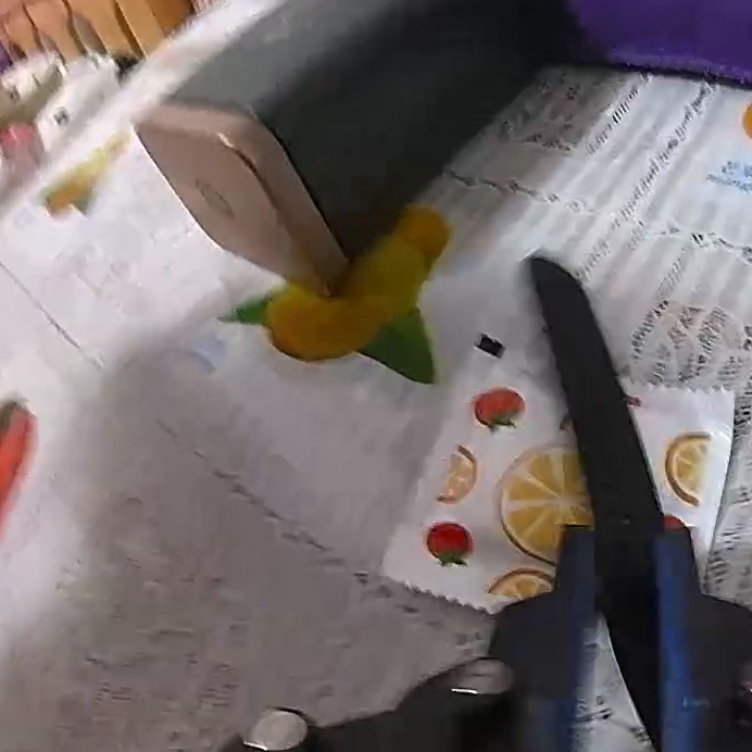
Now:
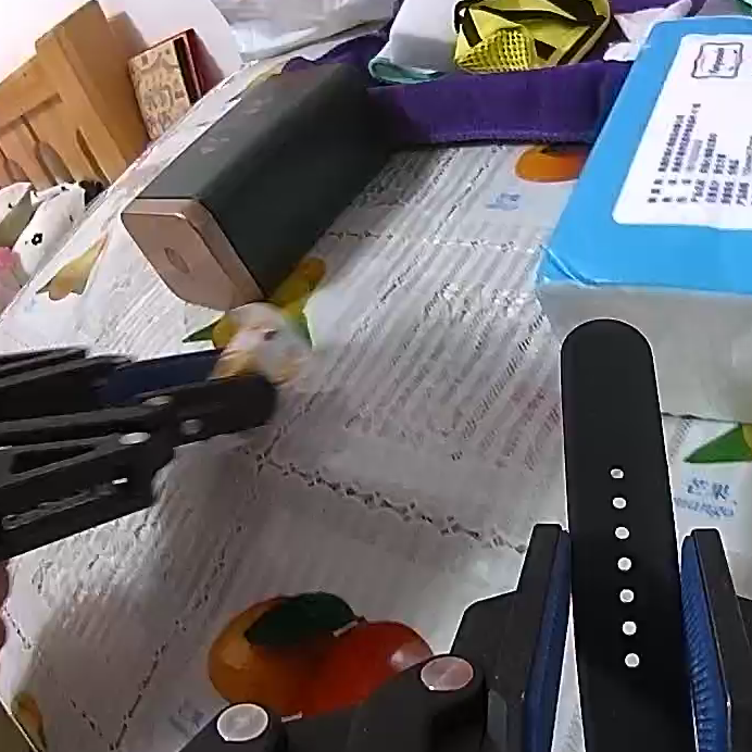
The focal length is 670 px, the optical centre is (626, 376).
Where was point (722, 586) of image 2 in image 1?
on the gripper
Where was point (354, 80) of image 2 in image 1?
out of view
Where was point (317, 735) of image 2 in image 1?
on the gripper
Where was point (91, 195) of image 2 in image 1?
[124, 71]
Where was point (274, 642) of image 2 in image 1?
out of view
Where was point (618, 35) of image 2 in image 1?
out of view
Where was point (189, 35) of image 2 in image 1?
out of view
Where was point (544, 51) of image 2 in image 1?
out of view
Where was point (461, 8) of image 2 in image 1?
out of view
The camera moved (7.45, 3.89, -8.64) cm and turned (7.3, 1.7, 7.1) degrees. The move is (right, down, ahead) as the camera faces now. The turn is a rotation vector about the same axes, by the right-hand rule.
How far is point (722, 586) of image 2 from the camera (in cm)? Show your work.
In image 1: it moves with the camera, so can't triangulate
Depth ≈ 9.8 cm
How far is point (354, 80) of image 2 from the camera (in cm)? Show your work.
In image 1: out of view, so can't triangulate
Depth ≈ 29.1 cm
